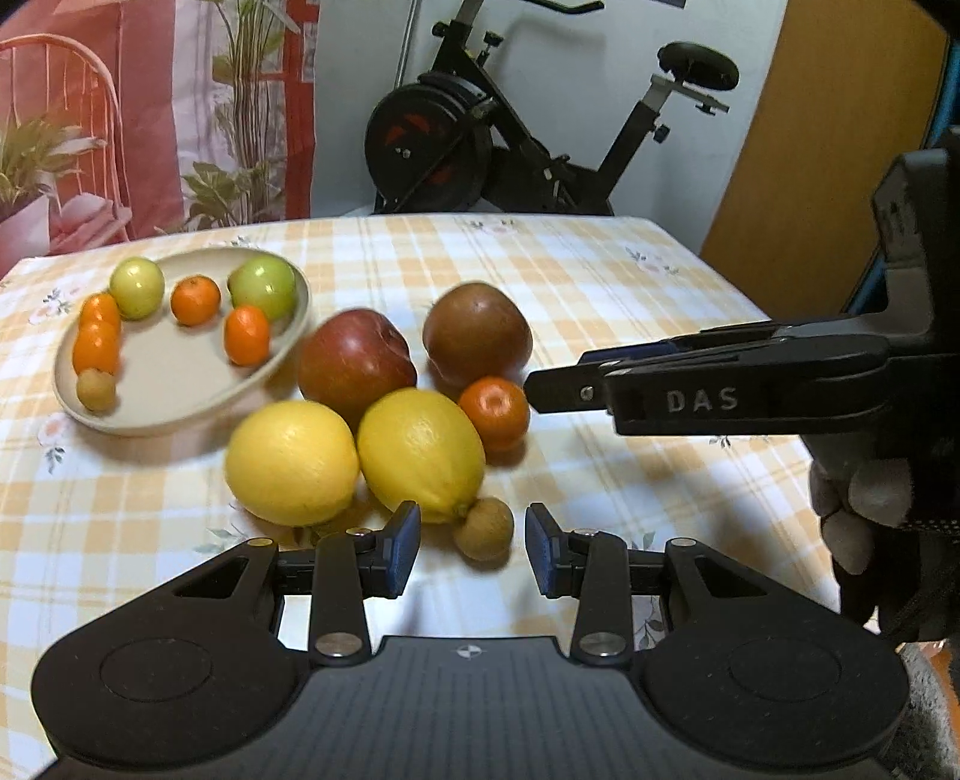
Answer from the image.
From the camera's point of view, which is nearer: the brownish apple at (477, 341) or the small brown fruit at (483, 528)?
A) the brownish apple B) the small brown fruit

B

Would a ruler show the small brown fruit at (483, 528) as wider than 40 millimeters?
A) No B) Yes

A

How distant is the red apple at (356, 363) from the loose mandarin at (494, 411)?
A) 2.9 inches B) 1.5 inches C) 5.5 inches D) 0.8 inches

A

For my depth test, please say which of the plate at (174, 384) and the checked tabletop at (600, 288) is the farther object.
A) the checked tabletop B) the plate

A

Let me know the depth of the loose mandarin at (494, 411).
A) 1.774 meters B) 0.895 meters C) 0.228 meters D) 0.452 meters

C

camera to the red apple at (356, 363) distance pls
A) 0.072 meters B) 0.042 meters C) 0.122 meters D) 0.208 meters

D

